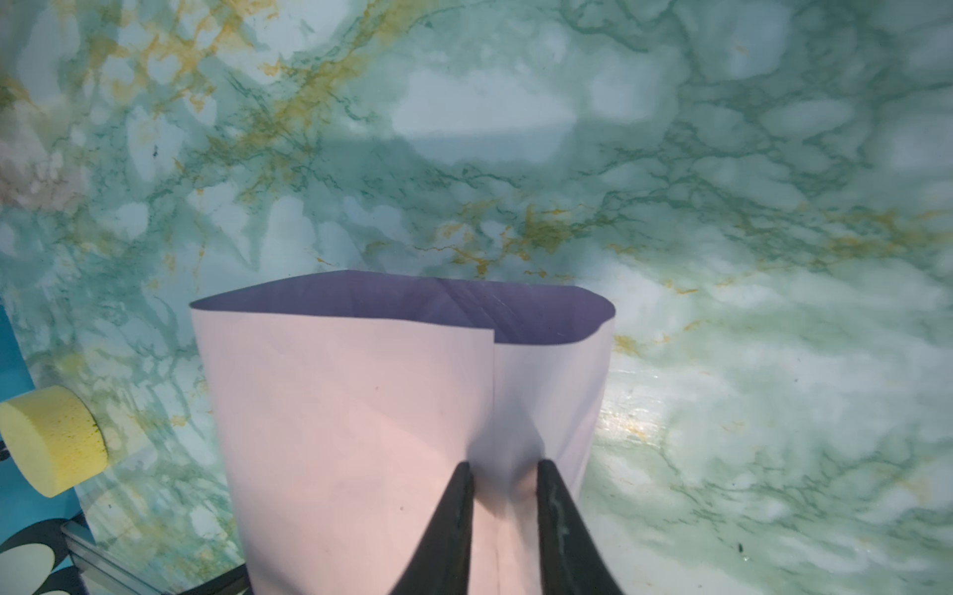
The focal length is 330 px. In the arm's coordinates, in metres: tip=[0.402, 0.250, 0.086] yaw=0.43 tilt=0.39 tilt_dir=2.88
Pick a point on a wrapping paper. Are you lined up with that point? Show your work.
Wrapping paper: pixel (375, 379)
Spot straight below the gripper: (497, 480)
Gap right in the image: about -0.035 m
Gap up in the image: about 0.027 m
Image right, in the arm's axes = (cos(yaw), sin(yaw)) = (cos(0.43), sin(0.43)) = (0.909, 0.417)
Image up, in the arm's axes = (-sin(yaw), cos(yaw)) = (-0.417, 0.909)
Move = gap right * image right + gap up * image up = -0.035 * (0.909, 0.417) + 0.027 * (-0.417, 0.909) = (-0.043, 0.010) m
New position = tip + move = (0.402, 0.250) + (-0.043, 0.010) = (0.359, 0.260) m
Distance to move = sqrt((-0.043)^2 + 0.010^2) = 0.044 m
Lined up (within 0.02 m)? 0.044 >= 0.02, so no
